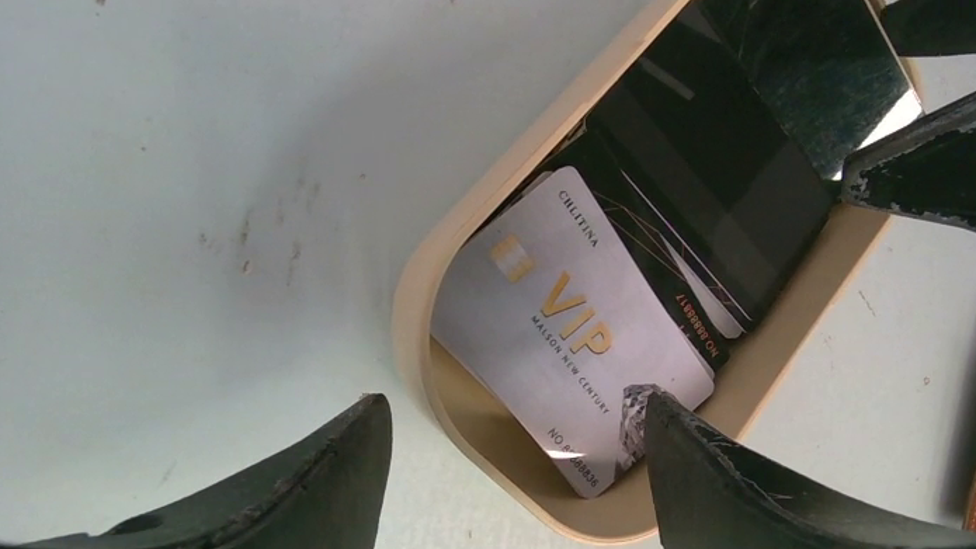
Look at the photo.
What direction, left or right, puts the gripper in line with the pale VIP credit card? right
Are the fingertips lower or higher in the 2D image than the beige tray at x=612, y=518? higher
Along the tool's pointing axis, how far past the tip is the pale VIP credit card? ~2.8 cm
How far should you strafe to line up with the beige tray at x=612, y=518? right 2.7 cm
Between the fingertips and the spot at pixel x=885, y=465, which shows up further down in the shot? the spot at pixel x=885, y=465
